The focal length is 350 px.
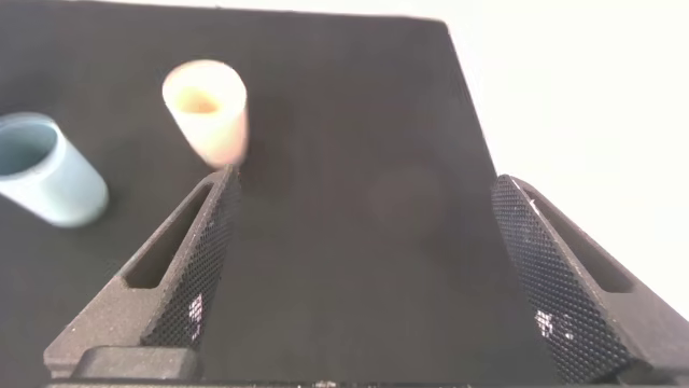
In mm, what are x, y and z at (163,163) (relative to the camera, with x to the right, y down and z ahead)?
(-218, -42, 423)

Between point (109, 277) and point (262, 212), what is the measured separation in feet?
0.55

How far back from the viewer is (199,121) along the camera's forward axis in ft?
1.13

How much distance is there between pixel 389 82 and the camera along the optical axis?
0.54 metres

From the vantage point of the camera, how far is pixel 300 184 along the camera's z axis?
0.43 m

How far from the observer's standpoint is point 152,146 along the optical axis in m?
0.43

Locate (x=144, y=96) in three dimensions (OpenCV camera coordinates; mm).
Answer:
(-266, -137, 467)

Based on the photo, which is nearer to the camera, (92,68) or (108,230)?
(108,230)

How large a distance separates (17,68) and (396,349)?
0.61 m

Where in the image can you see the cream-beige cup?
[207, 110]

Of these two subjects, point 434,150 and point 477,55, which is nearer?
point 434,150

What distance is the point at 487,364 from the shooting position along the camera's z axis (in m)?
0.35

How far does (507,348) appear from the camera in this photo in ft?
1.19

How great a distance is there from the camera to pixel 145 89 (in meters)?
0.47

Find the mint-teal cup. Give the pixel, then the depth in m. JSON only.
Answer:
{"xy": [48, 167], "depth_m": 0.298}

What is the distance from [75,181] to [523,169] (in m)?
0.53

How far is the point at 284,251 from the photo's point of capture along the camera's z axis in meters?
0.39

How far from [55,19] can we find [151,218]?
1.266ft

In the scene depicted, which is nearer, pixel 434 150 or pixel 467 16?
pixel 434 150
